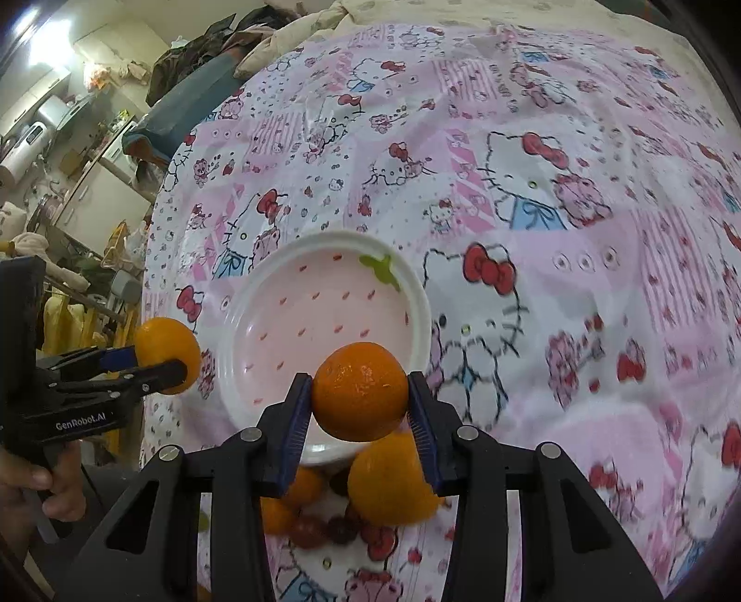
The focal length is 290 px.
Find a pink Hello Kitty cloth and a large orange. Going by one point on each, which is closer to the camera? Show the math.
Pink Hello Kitty cloth: pixel (554, 182), depth: about 19.4 cm
Large orange: pixel (361, 389), depth: about 10.3 cm
Depths: 10.3 < 19.4
Closer: large orange
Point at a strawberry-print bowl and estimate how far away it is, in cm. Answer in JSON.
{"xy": [328, 291], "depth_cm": 26.4}
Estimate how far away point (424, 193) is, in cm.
25.1
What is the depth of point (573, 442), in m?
0.135
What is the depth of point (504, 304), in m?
0.181
